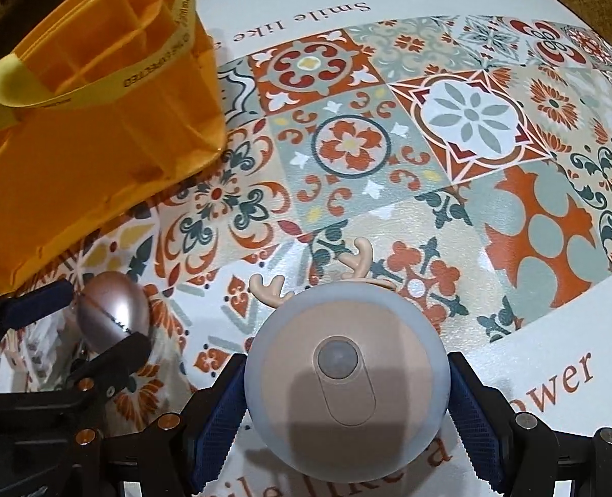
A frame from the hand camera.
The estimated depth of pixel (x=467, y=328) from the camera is 14.5 centimeters.
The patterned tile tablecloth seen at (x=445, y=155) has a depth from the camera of 18.2 centimeters.
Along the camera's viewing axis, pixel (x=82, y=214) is 20.2 centimeters out.
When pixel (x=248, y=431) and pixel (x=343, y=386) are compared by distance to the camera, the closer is pixel (x=343, y=386).
